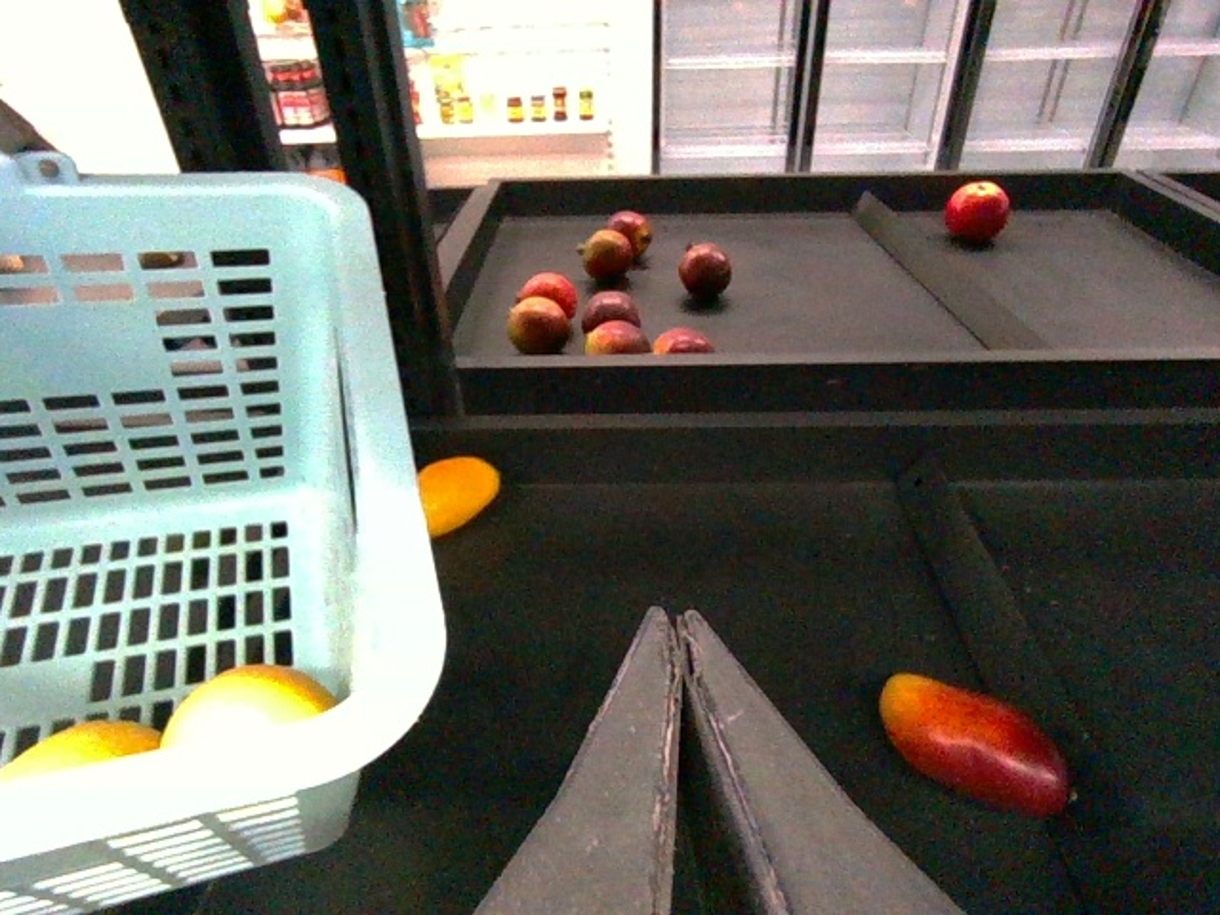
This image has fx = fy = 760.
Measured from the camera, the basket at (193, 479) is four hundred twenty-two millimetres away.
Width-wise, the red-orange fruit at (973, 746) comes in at sixty-six millimetres.
